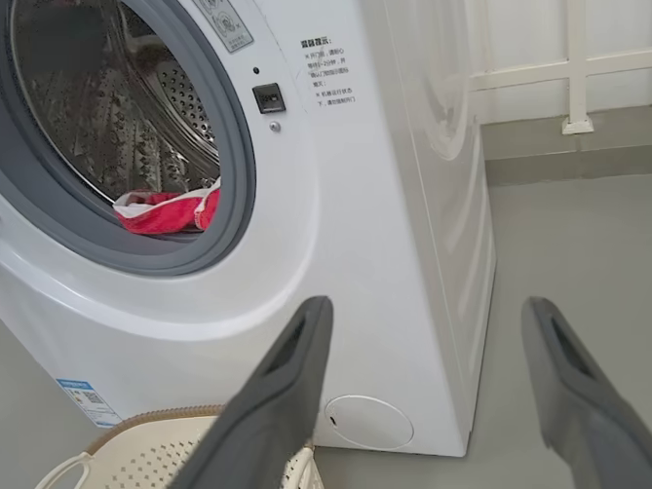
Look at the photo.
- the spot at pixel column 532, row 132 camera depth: 113.2 cm
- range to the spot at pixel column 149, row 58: 76.6 cm
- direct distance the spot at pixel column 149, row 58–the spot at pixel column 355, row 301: 54.0 cm
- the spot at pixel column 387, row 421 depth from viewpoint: 55.9 cm
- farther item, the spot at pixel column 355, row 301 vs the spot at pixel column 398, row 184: the spot at pixel column 355, row 301
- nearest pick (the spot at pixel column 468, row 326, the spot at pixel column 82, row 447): the spot at pixel column 468, row 326
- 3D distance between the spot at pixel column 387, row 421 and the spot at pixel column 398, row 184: 31.5 cm
